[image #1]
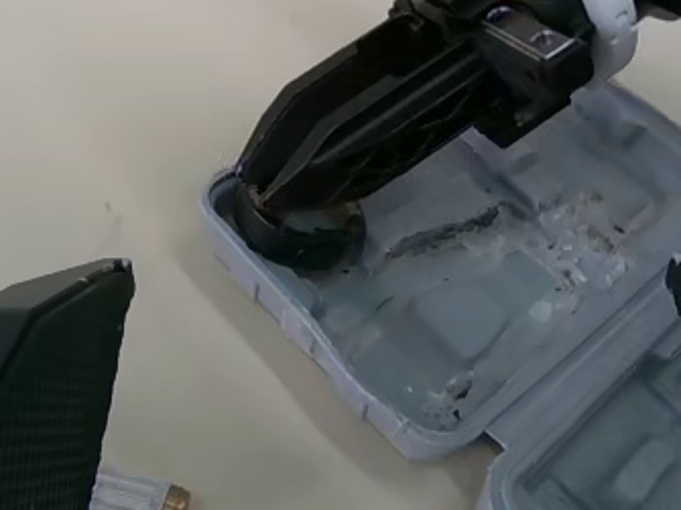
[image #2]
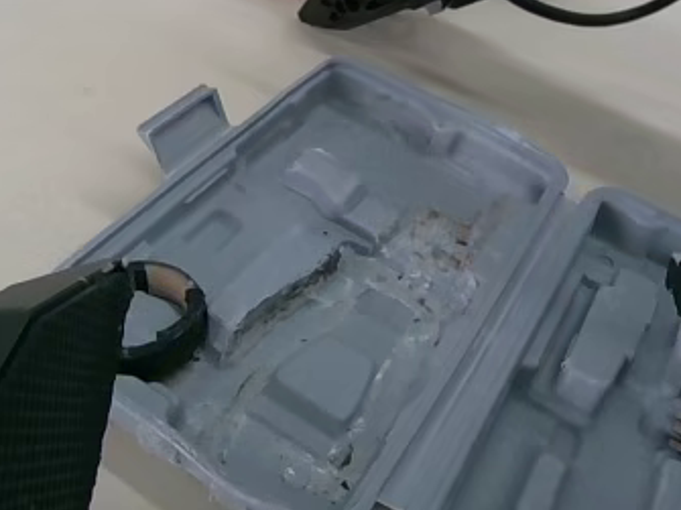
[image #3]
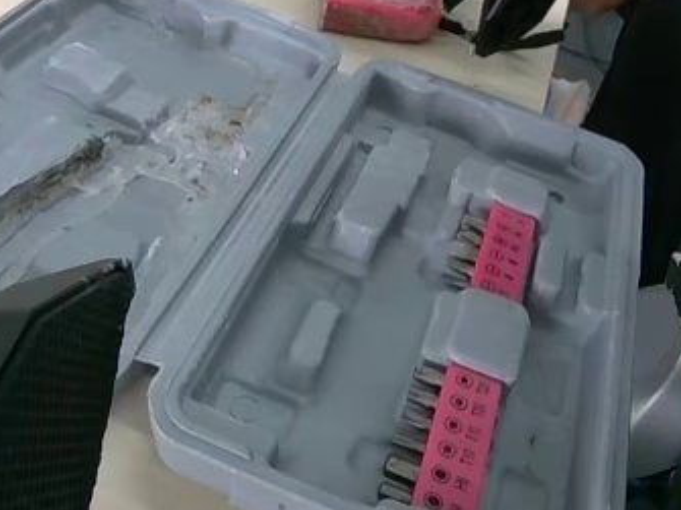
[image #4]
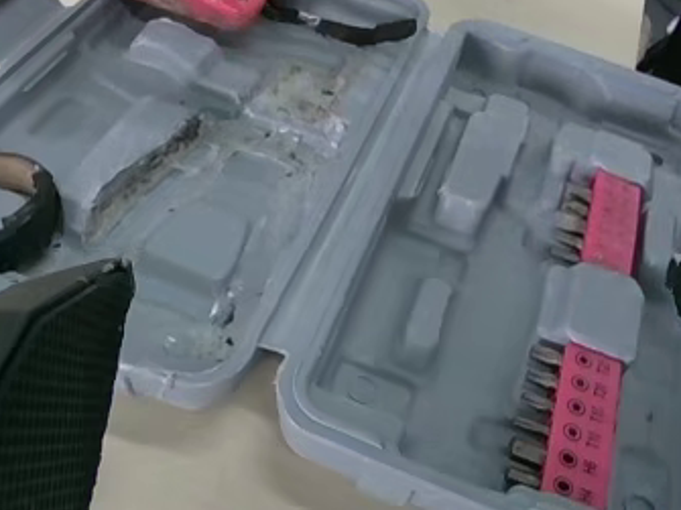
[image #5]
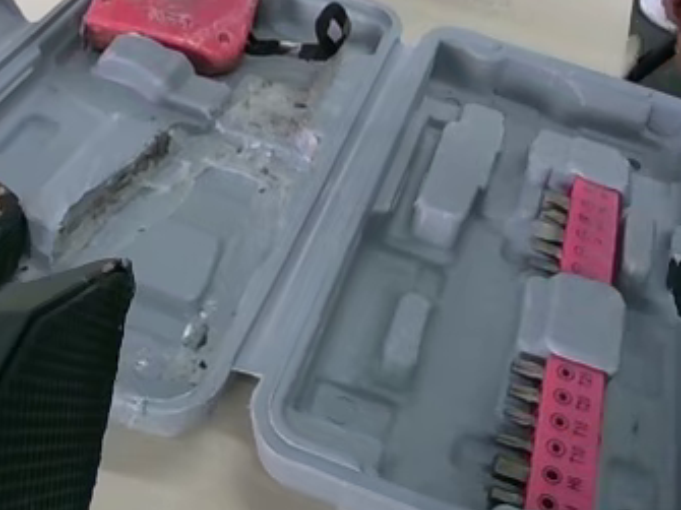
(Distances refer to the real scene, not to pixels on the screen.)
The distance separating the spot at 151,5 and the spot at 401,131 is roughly 10.7 cm.
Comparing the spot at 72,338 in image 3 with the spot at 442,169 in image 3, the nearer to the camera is the spot at 72,338 in image 3.
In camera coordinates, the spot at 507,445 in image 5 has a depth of 20.8 cm.
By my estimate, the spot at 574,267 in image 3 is 27.8 cm from the camera.
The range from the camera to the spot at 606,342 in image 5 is 22.2 cm.
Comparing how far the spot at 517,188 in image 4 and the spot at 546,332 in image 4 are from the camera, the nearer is the spot at 546,332 in image 4.
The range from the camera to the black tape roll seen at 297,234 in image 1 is 25.0 cm.
